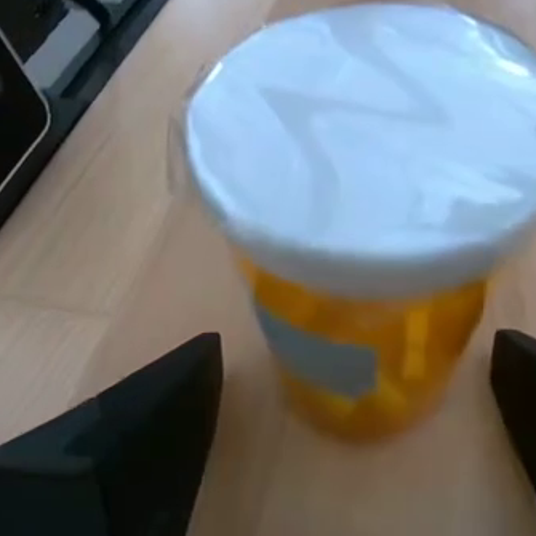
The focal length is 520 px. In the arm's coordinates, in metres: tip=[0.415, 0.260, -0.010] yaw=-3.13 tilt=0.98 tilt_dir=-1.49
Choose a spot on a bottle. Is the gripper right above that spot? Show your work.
Bottle: at (376, 213)
Going straight down, the gripper lands at: (357, 350)
Error right in the image ≈ 0.003 m
Error up in the image ≈ -0.014 m (as if seen from straight overhead; perspective puts the point's pixel above the landing spot)
Image right, in the arm's axes = (cos(yaw), sin(yaw)) = (cos(-3.13), sin(-3.13)) = (-1.000, -0.012)
Image up, in the arm's axes = (-sin(yaw), cos(yaw)) = (0.012, -1.000)
Move = error right × image right + error up × image up = 0.003 × (-1.000, -0.012) + (-0.014) × (0.012, -1.000) = (-0.003, 0.014) m
New position = tip + move = (0.415, 0.260) + (-0.003, 0.014) = (0.412, 0.274) m
Length of the move = √((-0.003)² + 0.014²) = 0.014 m
Lined up (within 0.02 m)? 0.014 < 0.02, so yes
